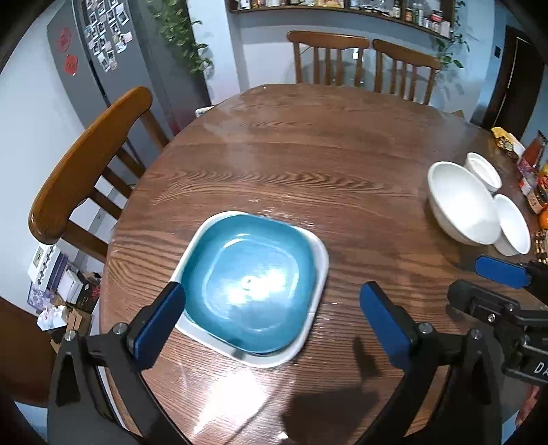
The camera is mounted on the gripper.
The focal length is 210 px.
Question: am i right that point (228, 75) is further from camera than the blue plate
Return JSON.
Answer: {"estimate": true}

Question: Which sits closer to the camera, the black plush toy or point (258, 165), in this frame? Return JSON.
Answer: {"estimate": null}

